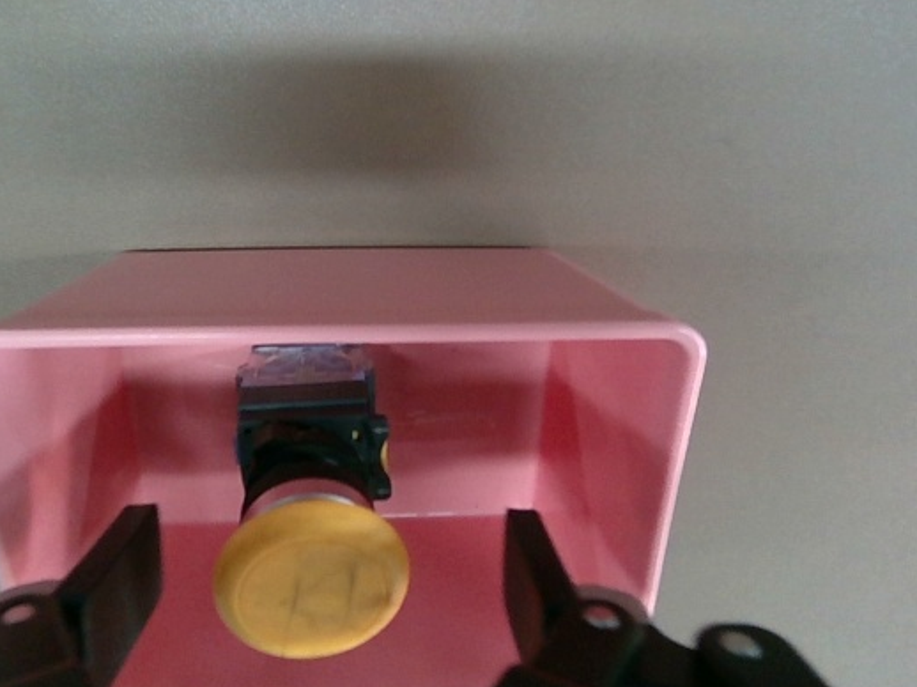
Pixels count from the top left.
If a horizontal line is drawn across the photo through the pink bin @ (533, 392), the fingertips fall below it.
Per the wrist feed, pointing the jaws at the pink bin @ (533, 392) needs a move up.
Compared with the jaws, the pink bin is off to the right.
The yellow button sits 3.4 cm from the gripper's fingertips.
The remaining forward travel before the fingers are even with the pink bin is 4.9 cm.
